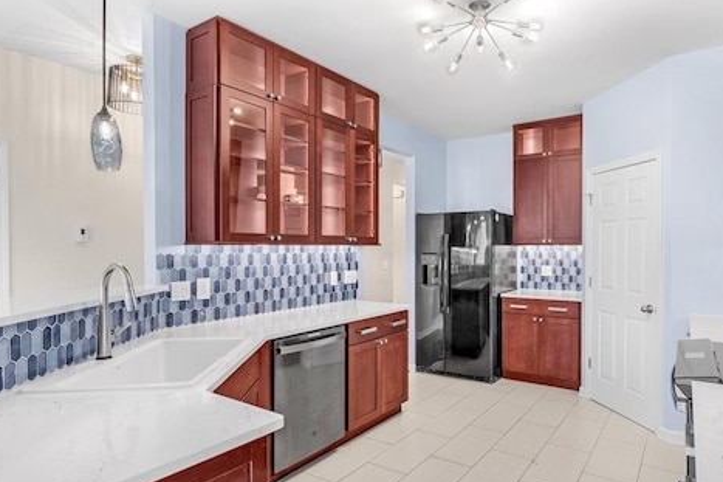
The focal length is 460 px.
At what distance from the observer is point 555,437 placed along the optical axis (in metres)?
3.10

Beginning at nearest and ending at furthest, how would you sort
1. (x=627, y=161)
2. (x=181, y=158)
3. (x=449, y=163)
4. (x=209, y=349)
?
(x=209, y=349)
(x=181, y=158)
(x=627, y=161)
(x=449, y=163)

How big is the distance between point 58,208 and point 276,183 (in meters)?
1.84

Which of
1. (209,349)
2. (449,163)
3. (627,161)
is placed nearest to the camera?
(209,349)

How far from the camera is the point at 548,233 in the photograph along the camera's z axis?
4.51m

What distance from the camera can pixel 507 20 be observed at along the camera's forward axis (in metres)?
2.69

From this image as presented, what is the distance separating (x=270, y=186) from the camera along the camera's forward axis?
3035mm

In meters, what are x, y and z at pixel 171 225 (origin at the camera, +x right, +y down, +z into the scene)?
(-1.10, -0.08, 2.88)

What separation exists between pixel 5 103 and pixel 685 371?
4366 millimetres

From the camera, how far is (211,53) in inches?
112

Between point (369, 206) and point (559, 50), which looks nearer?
point (559, 50)

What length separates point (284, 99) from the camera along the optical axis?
3151 mm

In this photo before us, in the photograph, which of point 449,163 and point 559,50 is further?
point 449,163

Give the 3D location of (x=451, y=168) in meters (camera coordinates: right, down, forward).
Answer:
(1.11, -0.88, 5.59)

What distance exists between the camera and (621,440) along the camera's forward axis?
2.99 metres

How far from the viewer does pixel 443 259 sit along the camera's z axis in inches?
184

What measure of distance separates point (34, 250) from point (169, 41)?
73.1 inches

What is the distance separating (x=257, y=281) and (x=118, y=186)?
5.38 feet

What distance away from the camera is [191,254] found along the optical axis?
2964 millimetres

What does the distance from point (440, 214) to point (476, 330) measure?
1238mm

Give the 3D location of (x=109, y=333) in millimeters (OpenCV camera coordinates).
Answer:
(-1024, 388, 2001)

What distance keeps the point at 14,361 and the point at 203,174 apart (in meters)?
1.45

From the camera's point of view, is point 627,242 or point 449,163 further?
point 449,163
